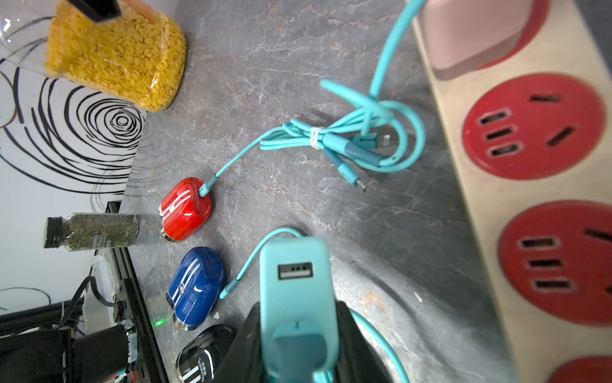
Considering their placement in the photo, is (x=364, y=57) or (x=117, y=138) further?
(x=117, y=138)

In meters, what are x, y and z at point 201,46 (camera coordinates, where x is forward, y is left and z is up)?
(0.299, 0.135, 0.187)

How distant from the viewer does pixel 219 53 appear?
0.27 metres

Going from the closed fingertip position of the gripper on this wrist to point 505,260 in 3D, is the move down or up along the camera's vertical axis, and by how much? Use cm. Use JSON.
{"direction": "up", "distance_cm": 2.7}

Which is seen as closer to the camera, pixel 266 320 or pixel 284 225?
pixel 266 320

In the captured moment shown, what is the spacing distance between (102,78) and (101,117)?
202mm

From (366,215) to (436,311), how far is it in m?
0.06

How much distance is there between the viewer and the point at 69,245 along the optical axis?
1.044 feet

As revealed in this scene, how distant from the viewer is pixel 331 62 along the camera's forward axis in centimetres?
16.8

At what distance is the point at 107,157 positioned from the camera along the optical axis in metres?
0.46

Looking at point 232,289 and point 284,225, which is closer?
point 284,225

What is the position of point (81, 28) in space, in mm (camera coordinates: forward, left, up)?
(237, 241, 167)

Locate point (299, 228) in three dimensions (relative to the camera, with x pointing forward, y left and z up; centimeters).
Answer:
(17.3, 0.0, -2.8)

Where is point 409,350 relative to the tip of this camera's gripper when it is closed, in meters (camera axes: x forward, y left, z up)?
(0.025, -0.061, -0.033)

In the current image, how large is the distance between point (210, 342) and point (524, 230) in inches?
8.84

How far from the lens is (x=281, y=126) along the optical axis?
0.19m

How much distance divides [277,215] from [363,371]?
137 millimetres

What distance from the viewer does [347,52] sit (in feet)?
0.53

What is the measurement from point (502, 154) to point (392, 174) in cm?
5.6

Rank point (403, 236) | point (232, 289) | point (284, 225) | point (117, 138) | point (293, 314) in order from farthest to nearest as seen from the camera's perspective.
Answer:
point (117, 138) → point (232, 289) → point (284, 225) → point (403, 236) → point (293, 314)

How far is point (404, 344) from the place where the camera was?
0.400 feet

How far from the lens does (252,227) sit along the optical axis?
20.6 cm

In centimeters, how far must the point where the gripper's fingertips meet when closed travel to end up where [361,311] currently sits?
6.2

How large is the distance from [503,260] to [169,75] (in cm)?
38.8

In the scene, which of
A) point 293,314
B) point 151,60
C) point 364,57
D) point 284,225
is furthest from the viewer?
point 151,60

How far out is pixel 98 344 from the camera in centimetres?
29.2

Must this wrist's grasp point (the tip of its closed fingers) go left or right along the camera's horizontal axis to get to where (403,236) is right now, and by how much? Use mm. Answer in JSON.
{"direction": "right", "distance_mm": 61}
